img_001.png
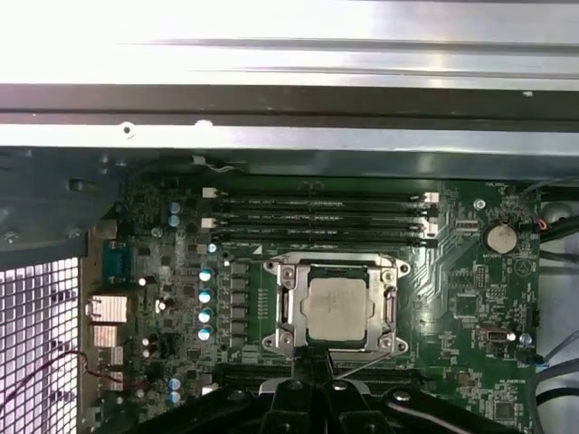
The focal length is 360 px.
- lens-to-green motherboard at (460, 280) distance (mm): 252
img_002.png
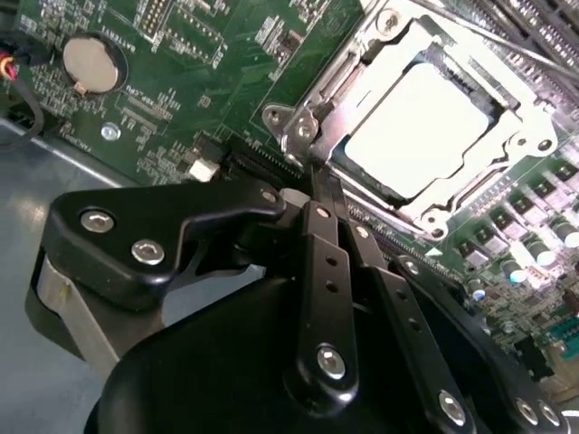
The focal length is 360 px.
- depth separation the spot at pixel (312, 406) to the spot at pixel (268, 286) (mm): 24
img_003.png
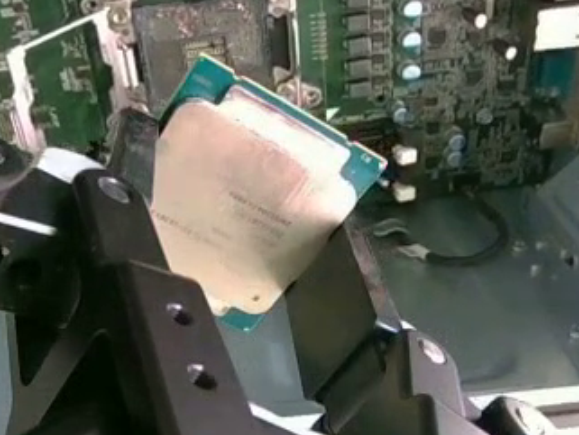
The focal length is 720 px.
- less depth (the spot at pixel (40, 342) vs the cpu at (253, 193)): spot at pixel (40, 342)
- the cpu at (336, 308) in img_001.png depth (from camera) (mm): 246
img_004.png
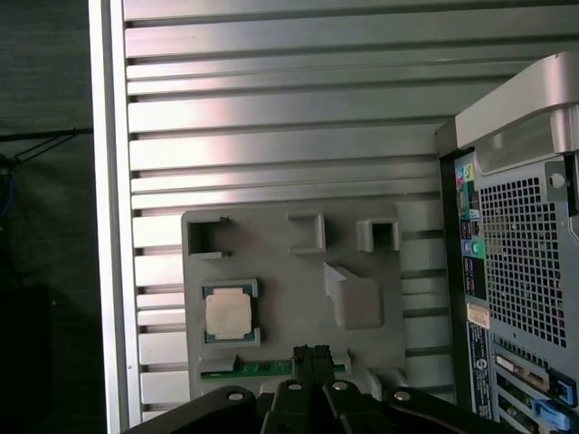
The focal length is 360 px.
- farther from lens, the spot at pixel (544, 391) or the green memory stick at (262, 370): green memory stick at (262, 370)
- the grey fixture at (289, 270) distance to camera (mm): 361
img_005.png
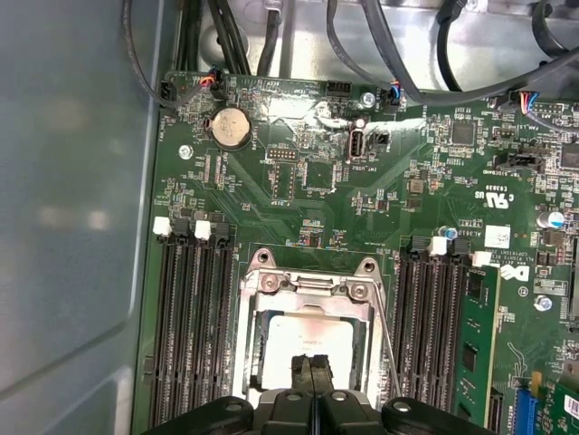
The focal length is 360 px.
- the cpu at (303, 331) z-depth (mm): 181
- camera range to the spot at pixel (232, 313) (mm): 188
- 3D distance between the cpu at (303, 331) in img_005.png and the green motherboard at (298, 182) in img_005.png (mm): 76
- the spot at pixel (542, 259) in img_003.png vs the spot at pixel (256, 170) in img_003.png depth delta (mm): 182
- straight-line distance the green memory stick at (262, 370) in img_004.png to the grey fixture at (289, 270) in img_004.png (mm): 98
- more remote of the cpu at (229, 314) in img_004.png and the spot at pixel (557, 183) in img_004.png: cpu at (229, 314) in img_004.png
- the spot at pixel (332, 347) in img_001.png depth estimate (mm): 248
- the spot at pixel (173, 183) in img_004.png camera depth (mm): 371
